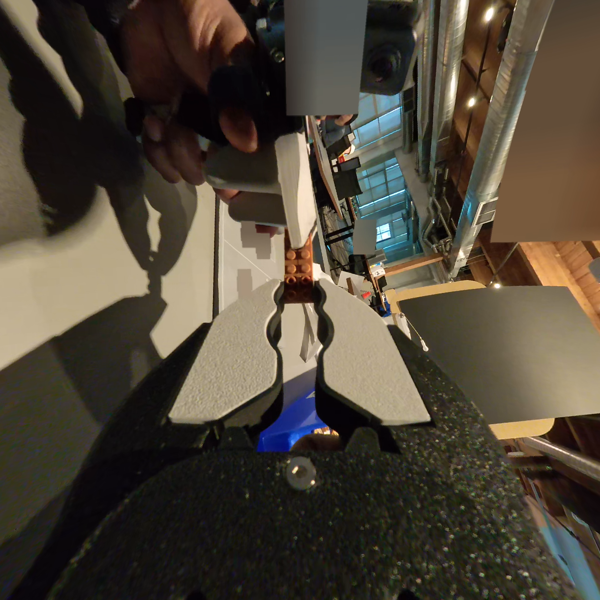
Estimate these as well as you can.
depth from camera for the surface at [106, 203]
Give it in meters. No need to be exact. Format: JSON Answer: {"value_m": 0.16}
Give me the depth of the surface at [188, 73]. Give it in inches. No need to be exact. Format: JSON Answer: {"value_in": 6}
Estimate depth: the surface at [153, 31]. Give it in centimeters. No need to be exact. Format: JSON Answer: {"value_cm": 15}
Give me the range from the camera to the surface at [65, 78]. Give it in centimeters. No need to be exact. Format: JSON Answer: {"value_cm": 16}
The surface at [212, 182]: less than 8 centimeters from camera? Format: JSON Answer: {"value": false}
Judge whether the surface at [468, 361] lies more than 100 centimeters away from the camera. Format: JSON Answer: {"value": false}
